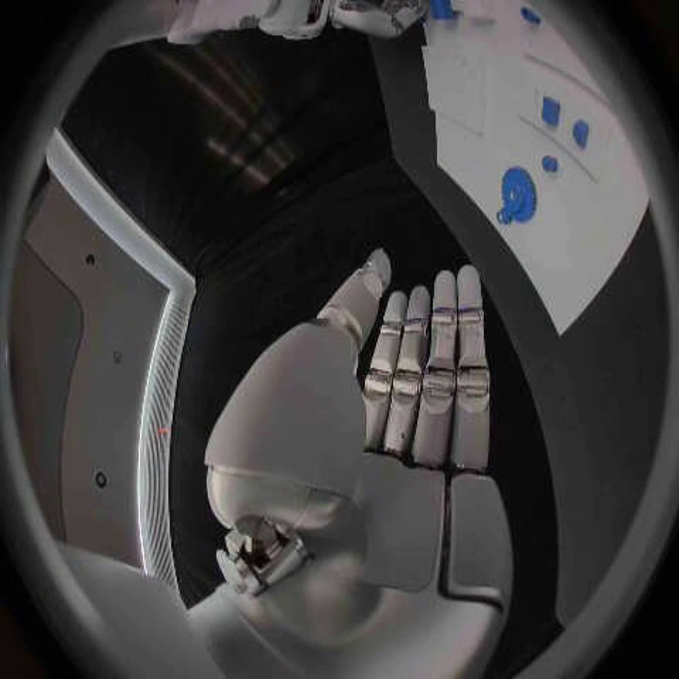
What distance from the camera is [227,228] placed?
116.0cm

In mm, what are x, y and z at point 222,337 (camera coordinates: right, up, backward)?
(-765, 13, -1094)

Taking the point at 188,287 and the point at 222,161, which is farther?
the point at 188,287

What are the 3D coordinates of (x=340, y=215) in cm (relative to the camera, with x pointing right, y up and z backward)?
(-1.2, 53.6, -96.0)

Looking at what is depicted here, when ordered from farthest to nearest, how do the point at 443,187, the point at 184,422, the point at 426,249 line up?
the point at 184,422 > the point at 426,249 > the point at 443,187

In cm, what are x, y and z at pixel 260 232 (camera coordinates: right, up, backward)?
(-57.3, 60.4, -120.9)

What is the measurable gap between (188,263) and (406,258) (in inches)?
64.40

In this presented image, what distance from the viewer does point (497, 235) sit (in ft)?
0.882

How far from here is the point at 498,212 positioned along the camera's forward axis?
230 millimetres

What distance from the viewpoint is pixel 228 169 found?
33.83 inches

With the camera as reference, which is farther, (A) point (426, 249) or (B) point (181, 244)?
(B) point (181, 244)

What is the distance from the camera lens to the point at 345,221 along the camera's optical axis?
3.059 ft

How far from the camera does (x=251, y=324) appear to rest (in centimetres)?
101.3

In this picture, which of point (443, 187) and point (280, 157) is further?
point (280, 157)

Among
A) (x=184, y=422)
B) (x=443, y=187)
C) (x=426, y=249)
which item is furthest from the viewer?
(x=184, y=422)

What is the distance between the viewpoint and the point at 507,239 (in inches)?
9.58

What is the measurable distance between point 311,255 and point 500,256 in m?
0.849

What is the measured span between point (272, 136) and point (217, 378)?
1.181 meters

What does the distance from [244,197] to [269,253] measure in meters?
0.379

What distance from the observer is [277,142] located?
83.8 cm

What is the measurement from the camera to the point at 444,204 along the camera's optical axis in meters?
0.435

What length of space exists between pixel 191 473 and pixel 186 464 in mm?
93

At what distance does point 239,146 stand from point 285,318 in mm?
857
